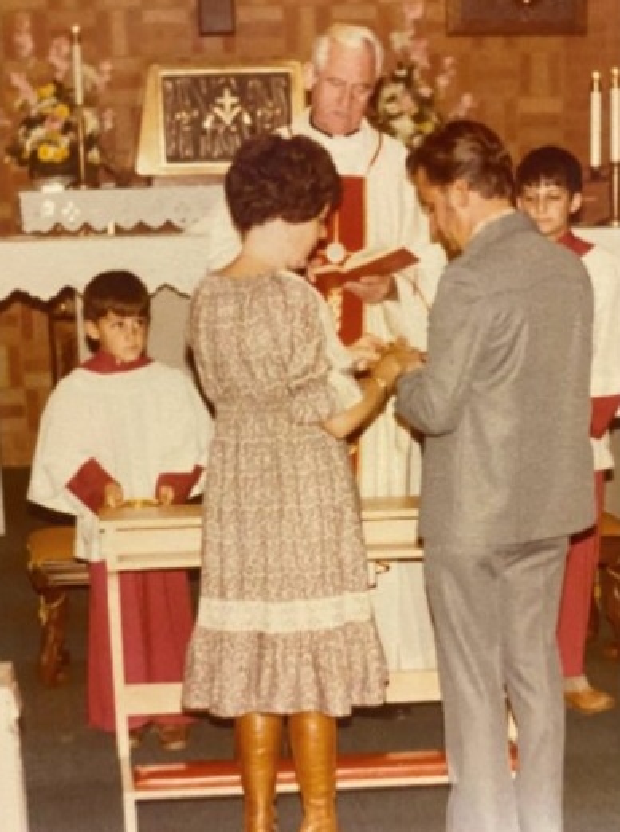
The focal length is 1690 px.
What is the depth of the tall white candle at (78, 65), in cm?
648.8
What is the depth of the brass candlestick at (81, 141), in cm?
663.7
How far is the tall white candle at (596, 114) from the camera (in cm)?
614.5
